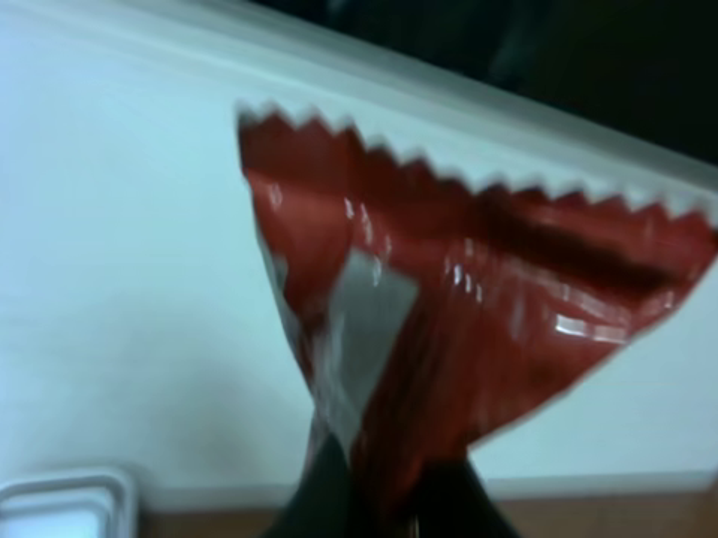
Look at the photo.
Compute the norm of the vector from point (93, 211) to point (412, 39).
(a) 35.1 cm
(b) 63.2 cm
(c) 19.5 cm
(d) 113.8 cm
c

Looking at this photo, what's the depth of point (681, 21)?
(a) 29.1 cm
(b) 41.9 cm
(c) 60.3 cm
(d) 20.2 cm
a

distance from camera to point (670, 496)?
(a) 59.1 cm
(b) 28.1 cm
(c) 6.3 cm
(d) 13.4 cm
a

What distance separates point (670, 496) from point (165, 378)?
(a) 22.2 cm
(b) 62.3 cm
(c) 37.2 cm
b

